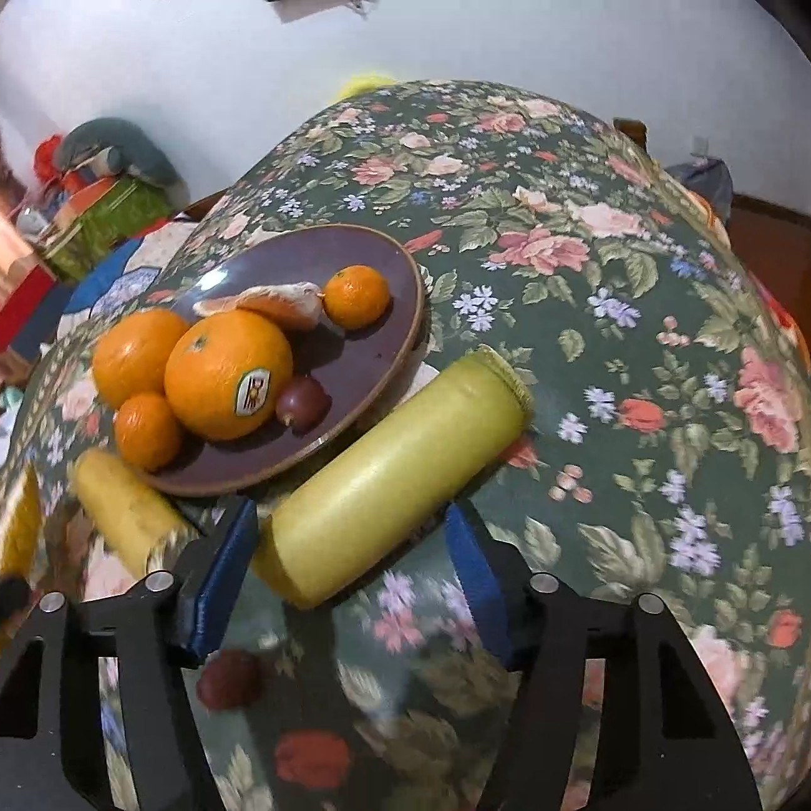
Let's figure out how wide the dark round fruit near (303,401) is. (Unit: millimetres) 21 mm.
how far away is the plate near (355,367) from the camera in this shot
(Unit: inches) 7.0 in.
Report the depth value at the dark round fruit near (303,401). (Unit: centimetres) 15.6 cm.
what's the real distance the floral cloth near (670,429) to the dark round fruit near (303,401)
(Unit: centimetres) 15.7 cm.
